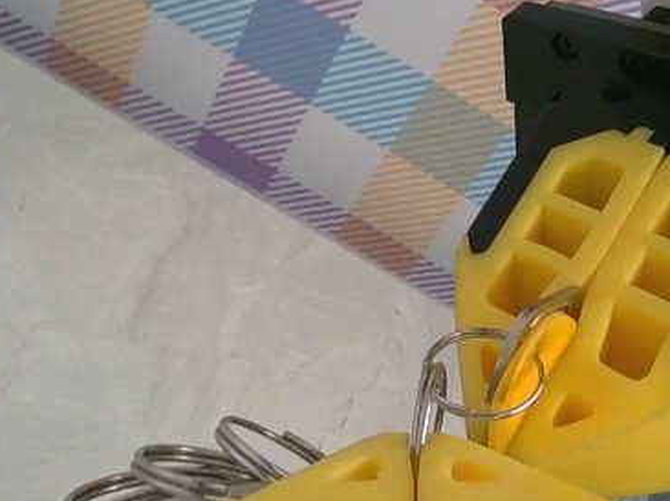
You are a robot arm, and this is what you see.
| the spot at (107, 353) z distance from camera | 51.0 centimeters |
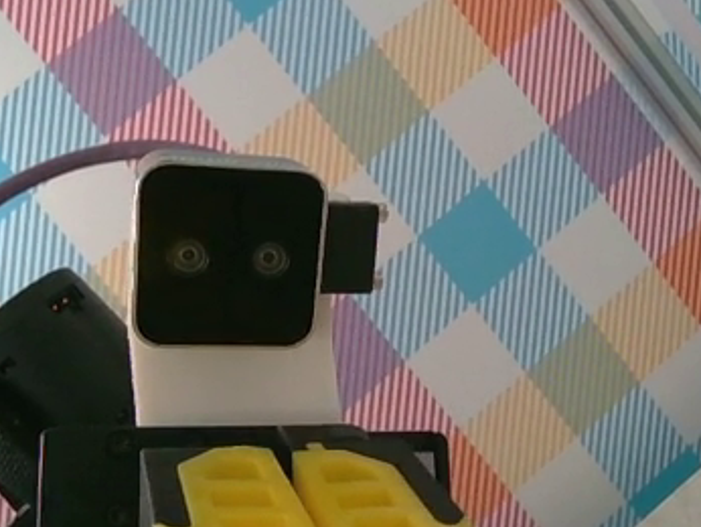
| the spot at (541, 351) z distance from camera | 81.0 centimeters |
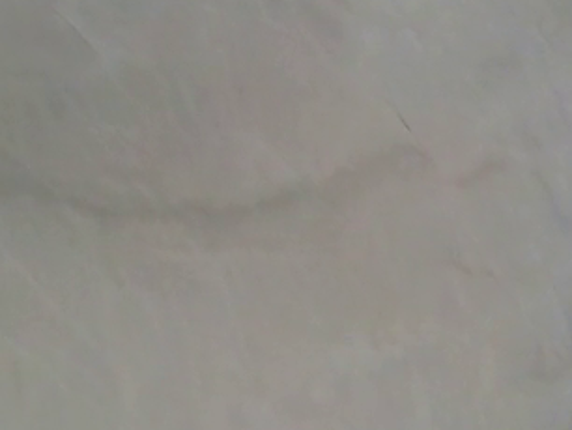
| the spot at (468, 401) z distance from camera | 35.1 centimeters |
